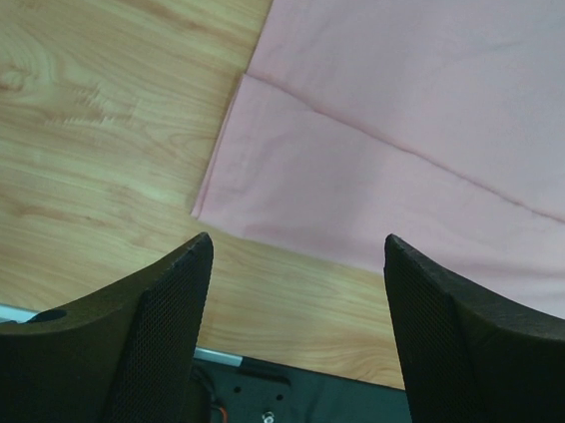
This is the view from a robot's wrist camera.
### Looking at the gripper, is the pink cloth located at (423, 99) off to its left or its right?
right

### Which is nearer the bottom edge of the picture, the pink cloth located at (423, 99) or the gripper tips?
the gripper tips

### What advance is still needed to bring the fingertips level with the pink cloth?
approximately 193 millimetres

